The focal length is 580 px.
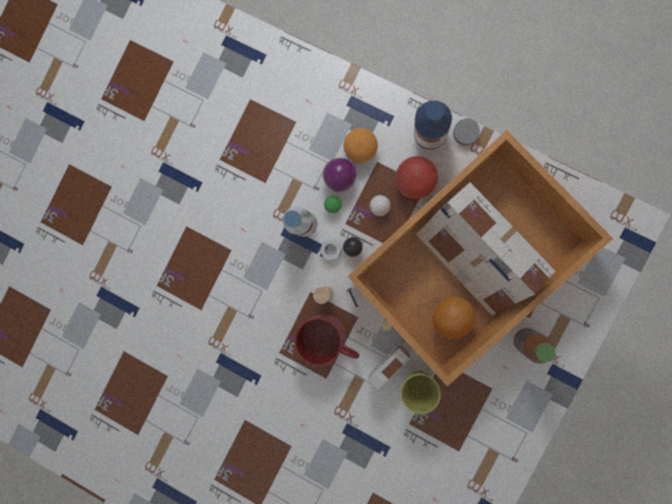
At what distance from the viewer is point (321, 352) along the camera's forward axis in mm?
1157

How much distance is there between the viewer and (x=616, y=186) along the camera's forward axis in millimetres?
1688

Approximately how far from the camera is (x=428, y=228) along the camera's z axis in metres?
1.07

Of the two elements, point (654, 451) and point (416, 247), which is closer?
point (416, 247)

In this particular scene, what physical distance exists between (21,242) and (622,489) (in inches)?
67.39

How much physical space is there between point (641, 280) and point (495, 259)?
930 millimetres

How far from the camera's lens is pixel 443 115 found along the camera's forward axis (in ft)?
3.29

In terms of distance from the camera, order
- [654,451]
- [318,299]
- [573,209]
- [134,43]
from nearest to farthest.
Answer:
1. [573,209]
2. [318,299]
3. [134,43]
4. [654,451]

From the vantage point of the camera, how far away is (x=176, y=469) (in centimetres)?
119.1

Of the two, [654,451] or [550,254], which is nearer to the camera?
[550,254]

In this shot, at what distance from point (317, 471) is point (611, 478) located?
100.5 centimetres

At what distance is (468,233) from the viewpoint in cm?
98.9

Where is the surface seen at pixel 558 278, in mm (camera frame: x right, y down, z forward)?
(382, 45, 994)

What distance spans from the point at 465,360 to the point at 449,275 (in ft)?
0.61

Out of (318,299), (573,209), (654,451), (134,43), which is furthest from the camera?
(654,451)

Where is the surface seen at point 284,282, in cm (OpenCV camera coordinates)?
(-10.5, 6.2, 117.3)

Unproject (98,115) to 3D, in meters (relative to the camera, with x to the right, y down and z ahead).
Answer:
(-0.503, -0.289, 1.227)

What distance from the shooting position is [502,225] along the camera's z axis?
99.1cm

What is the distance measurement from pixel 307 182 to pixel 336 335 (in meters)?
0.31

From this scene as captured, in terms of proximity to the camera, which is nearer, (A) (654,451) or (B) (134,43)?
(B) (134,43)

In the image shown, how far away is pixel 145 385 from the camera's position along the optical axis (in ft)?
3.95

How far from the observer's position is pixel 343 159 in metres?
1.11

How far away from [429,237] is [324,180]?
229 mm
